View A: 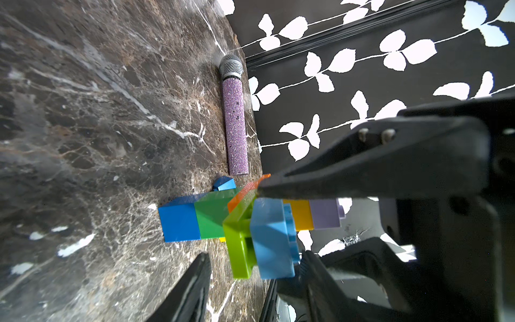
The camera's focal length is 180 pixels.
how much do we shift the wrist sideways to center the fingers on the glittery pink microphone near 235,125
0.032 m to the left.
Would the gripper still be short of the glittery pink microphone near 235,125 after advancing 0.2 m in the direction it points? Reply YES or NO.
YES.
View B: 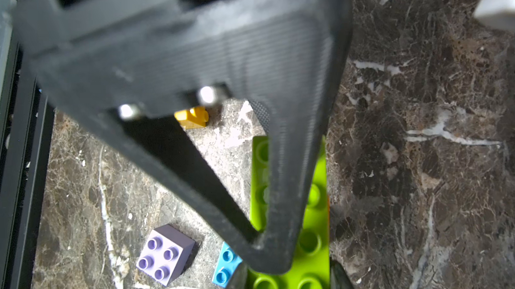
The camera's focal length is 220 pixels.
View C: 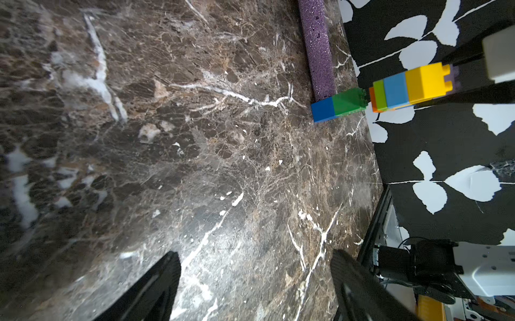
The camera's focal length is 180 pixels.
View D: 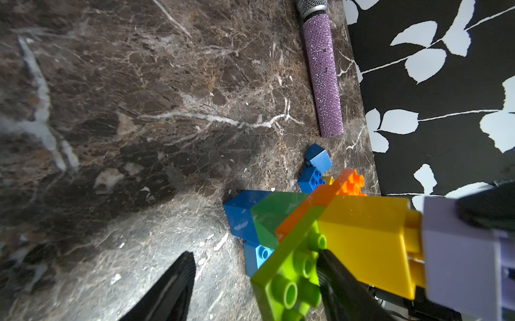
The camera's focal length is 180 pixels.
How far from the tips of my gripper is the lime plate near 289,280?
About 0.026 m.
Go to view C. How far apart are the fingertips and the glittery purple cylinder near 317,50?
About 0.337 m.
